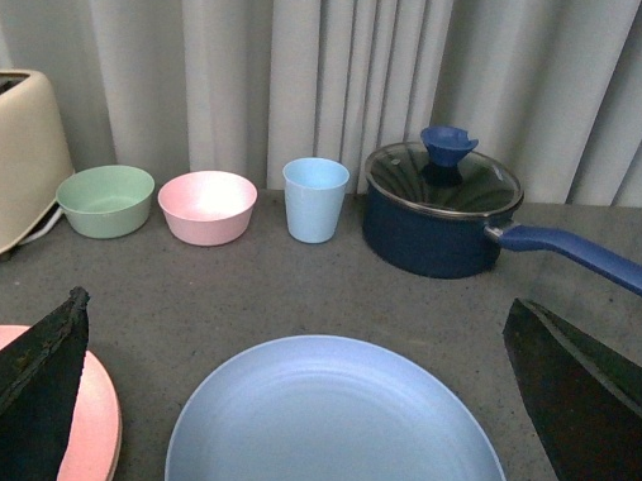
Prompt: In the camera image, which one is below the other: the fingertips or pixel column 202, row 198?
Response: the fingertips

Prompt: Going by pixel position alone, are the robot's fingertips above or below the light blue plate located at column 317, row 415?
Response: above

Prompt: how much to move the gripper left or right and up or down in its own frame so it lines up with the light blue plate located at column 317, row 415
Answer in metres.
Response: 0.043 metres to the right, 0.271 metres down

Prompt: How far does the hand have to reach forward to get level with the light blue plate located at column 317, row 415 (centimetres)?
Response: 17.8 centimetres

